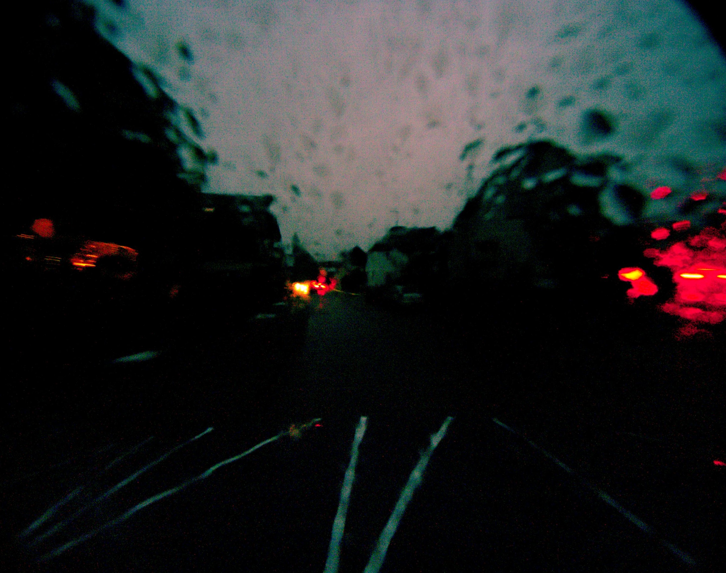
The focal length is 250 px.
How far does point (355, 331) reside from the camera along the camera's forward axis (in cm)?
912

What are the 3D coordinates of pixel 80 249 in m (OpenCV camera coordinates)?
(-9.39, -1.31, 8.42)

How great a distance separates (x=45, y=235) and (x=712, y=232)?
35.7m

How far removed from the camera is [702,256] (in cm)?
1956

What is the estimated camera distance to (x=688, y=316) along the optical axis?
7821 millimetres

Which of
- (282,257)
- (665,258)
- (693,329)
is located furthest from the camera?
(282,257)

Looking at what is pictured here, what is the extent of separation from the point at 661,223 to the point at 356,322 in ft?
139

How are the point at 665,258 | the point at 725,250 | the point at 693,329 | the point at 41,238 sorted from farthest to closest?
the point at 665,258 → the point at 725,250 → the point at 41,238 → the point at 693,329

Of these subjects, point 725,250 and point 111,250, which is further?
point 725,250

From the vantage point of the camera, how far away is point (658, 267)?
25098 mm

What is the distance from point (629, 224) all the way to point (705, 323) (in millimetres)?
3796

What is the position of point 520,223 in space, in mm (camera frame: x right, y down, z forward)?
(8678, -3622, 14156)

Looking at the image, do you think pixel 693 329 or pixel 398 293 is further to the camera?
pixel 398 293

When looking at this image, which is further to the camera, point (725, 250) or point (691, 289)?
point (725, 250)

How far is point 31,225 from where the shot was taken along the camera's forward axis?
6.83 m

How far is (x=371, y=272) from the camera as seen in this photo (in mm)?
33671

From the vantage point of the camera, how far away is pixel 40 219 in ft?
23.1

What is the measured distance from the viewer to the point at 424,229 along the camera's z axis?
3376cm

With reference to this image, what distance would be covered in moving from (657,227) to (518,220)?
31.9 meters

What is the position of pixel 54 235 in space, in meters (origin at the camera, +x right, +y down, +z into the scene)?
(-8.94, -1.54, 7.35)

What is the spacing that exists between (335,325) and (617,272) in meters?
10.7

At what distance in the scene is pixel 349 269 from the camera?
61.5 meters

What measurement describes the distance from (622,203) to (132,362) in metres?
15.2
